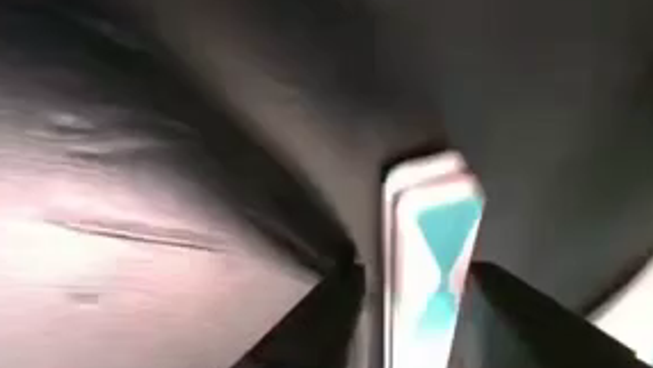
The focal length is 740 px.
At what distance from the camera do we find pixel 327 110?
87 mm

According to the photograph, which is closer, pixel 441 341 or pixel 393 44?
pixel 393 44

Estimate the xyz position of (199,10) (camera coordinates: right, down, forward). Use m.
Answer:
(-0.012, -0.017, 0.072)

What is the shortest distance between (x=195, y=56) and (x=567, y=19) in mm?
48

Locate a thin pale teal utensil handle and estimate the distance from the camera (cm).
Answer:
(421, 238), 10.1 cm

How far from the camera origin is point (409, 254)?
102mm

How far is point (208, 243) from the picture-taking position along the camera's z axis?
9.5 centimetres

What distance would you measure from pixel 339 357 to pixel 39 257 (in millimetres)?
36

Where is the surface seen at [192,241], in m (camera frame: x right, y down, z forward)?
(-0.017, 0.007, 0.093)

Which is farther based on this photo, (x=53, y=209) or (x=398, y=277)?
(x=398, y=277)

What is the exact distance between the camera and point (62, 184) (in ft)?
0.260

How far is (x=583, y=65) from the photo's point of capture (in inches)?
3.92

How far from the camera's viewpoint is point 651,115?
114 mm

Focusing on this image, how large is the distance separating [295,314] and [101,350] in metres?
0.031

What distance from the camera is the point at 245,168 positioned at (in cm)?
8.8

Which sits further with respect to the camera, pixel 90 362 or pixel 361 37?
pixel 90 362

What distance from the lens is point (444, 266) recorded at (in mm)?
105
